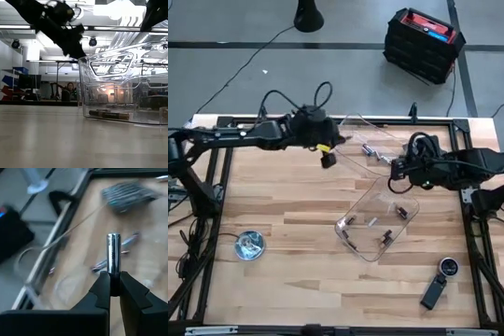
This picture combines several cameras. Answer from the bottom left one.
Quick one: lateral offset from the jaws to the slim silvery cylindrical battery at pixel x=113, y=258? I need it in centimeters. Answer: 0.3 cm left
